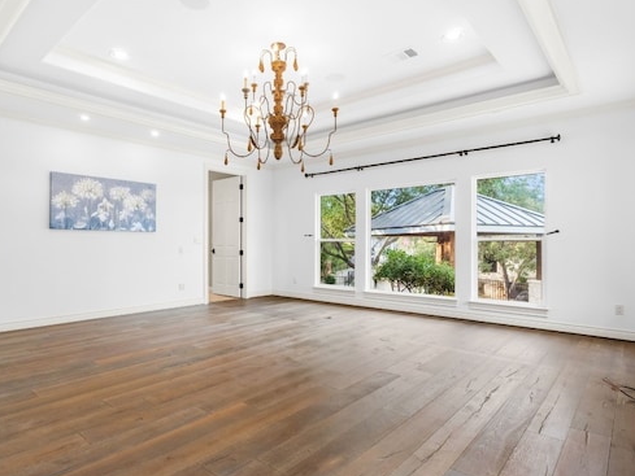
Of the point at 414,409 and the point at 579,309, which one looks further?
the point at 579,309

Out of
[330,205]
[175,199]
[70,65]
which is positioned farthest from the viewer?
[330,205]

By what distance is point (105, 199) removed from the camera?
5.33 metres

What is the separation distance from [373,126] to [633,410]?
4218mm

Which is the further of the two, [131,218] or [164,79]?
[131,218]

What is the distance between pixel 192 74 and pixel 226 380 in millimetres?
3269

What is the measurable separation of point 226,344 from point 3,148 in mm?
3550

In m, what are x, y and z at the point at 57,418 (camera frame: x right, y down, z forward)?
(-1.59, 1.11, 2.25)

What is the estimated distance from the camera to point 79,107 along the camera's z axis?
14.3ft

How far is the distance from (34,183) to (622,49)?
243 inches

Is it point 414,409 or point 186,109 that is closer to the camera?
point 414,409

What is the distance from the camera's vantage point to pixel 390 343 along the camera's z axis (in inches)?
169

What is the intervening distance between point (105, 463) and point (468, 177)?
537 cm

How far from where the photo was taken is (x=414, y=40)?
3827 millimetres

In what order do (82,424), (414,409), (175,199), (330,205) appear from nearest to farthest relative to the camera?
(82,424)
(414,409)
(175,199)
(330,205)

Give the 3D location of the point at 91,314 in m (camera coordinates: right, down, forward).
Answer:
(-3.12, 1.06, 5.15)

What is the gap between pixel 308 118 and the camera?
18.6 feet

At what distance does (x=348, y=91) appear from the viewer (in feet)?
16.4

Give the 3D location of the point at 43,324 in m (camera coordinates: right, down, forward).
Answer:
(-3.46, 1.10, 4.66)

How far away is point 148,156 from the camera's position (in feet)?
19.3

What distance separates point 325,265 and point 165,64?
14.5 ft

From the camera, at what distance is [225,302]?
6.90 meters

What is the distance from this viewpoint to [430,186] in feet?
20.3
